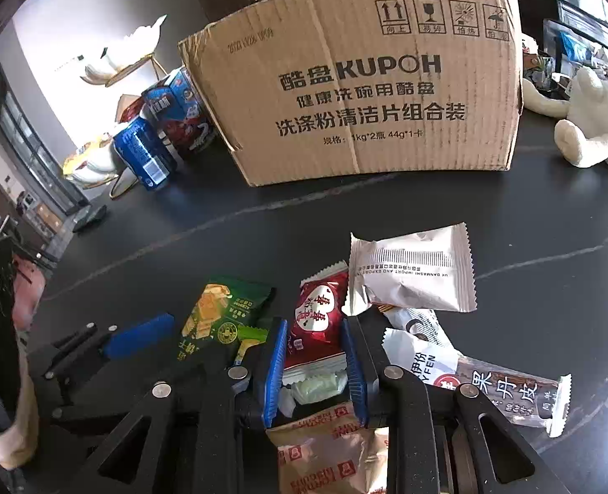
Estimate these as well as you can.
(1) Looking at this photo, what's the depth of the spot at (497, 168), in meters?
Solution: It's roughly 0.153m from the lens.
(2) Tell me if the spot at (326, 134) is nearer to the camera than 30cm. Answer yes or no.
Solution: Yes
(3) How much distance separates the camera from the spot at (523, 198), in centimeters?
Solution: Approximately 13.9cm.
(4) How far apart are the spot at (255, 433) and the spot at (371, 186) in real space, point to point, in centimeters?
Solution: 18.8cm
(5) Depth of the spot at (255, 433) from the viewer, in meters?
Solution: About 0.111m from the camera.
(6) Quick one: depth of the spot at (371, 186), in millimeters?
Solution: Approximately 194mm.
